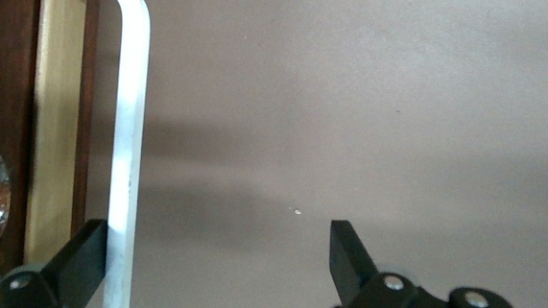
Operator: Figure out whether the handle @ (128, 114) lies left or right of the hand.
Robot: left
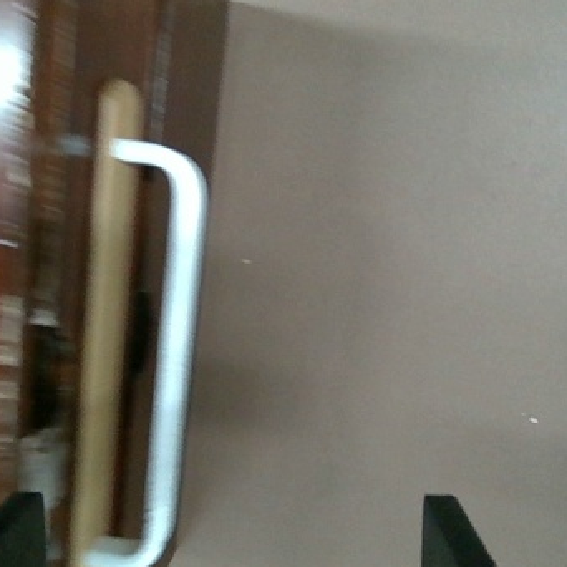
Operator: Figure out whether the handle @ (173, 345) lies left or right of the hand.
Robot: left
